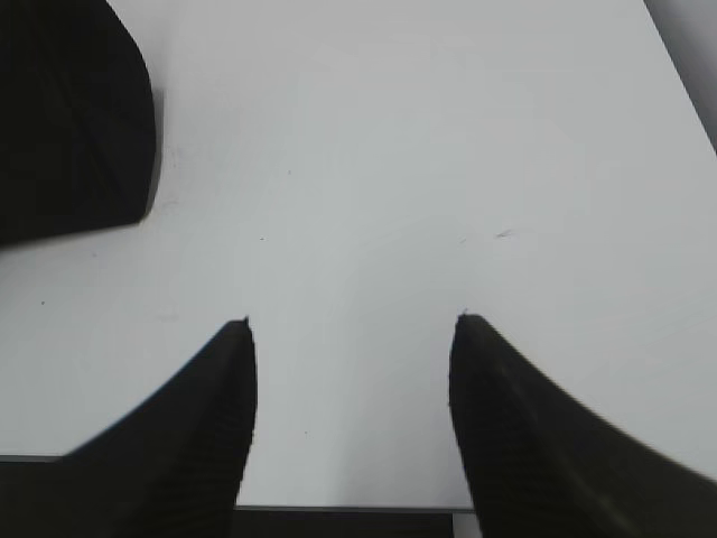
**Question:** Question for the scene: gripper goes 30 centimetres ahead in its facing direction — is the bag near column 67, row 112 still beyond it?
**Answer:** no

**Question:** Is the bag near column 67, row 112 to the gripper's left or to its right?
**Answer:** For the bag near column 67, row 112, it's left.

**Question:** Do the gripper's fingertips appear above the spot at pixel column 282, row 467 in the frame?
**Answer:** Yes.

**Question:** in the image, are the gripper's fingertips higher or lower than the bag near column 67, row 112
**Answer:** In the image, the gripper's fingertips appear lower than the bag near column 67, row 112.

